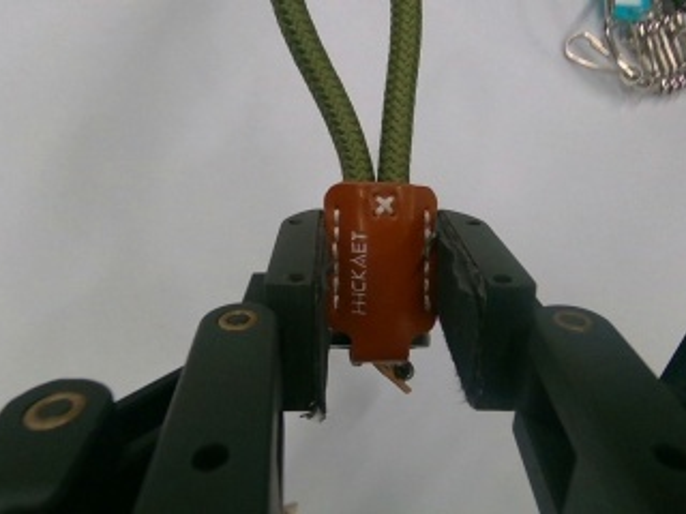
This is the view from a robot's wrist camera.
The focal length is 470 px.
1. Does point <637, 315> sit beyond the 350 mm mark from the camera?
No.
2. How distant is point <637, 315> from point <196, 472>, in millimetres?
227 mm.
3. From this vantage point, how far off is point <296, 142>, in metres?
0.21 m.
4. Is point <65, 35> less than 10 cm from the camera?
No.
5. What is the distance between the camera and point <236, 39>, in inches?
8 in.
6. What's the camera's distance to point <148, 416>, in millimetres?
73 mm.
